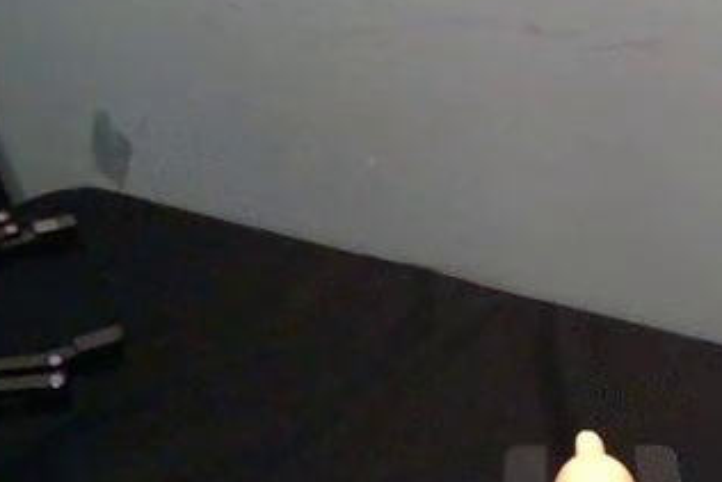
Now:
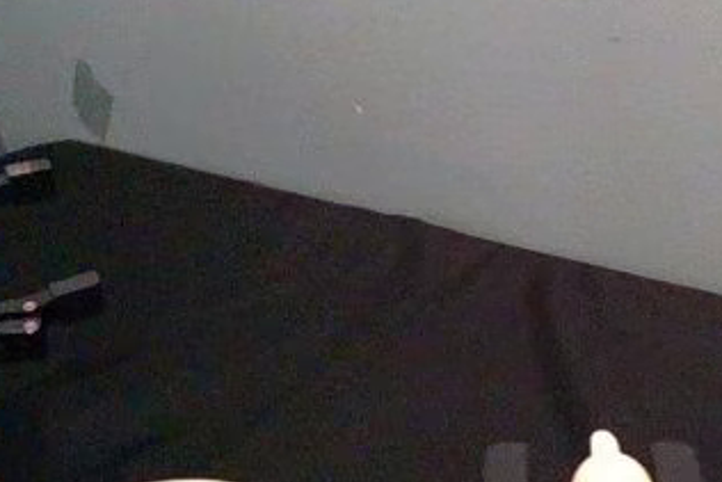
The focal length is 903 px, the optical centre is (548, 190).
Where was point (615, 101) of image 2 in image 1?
[620, 155]
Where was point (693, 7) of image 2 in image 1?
[695, 67]
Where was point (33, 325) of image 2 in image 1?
[58, 379]
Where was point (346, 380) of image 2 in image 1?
[358, 428]
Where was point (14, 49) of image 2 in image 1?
[36, 97]
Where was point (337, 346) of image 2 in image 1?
[349, 394]
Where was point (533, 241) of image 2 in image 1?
[541, 288]
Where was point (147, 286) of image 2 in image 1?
[164, 333]
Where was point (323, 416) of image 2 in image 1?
[335, 465]
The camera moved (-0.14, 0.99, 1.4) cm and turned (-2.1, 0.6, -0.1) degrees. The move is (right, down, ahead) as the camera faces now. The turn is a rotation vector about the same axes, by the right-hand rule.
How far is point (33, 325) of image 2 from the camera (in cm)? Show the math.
In image 1: (58, 379)
Lens distortion: small
Without the rotation = (58, 379) rotated by (2.1, -0.6, 0.1) degrees = (49, 345)
Parallax in y = 345 - 325 = 20 px
Pixels from centre = 345 - 190 = 155 px
Depth = (focal length * move down - pixels from centre * move ahead) / parallax = (903 * 0.99 - 155 * 1.4) / 20 = (893.97 - 217) / 20 = 676.97 / 20 = 33.8 cm
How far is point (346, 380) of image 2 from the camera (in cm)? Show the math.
In image 1: (358, 428)
Lens distortion: small
Without the rotation = (358, 428) rotated by (2.1, -0.6, 0.1) degrees = (349, 393)
Parallax in y = 393 - 380 = 13 px
Pixels from centre = 393 - 190 = 203 px
Depth = (focal length * move down - pixels from centre * move ahead) / parallax = (903 * 0.99 - 203 * 1.4) / 13 = (893.97 - 284.2) / 13 = 609.77 / 13 = 46.9 cm
